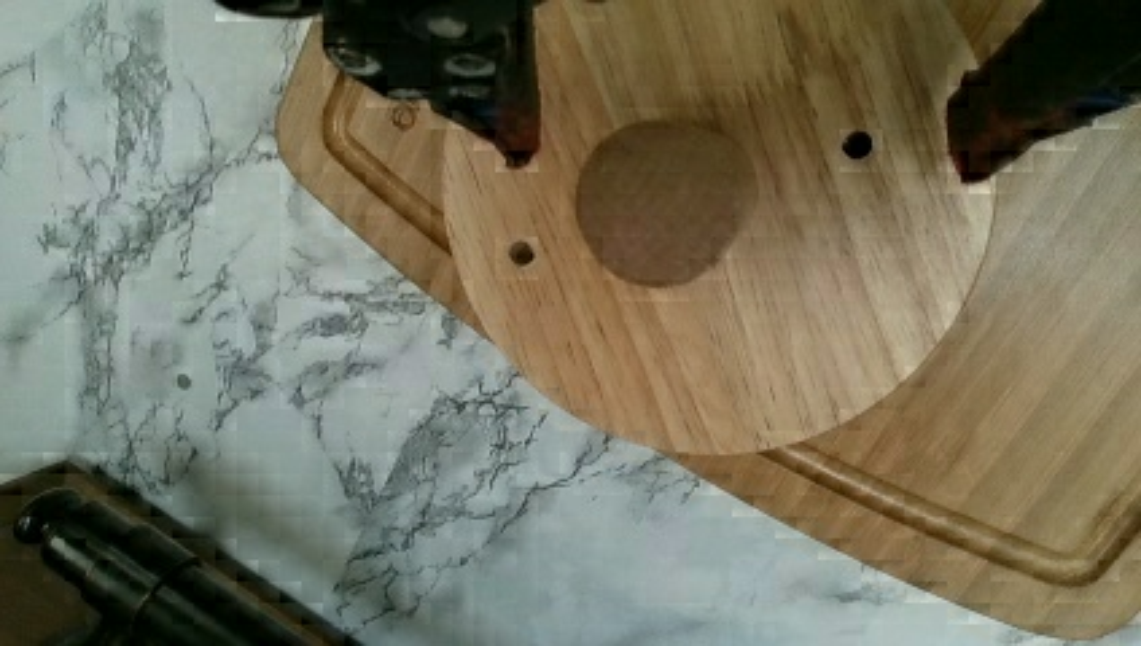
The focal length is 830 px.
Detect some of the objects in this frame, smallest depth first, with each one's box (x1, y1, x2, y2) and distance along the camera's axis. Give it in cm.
1. round wooden board: [444, 0, 993, 455]; 19.8 cm
2. black cylindrical object: [13, 490, 307, 646]; 23.1 cm
3. wooden cutting board: [277, 0, 1141, 638]; 23.2 cm

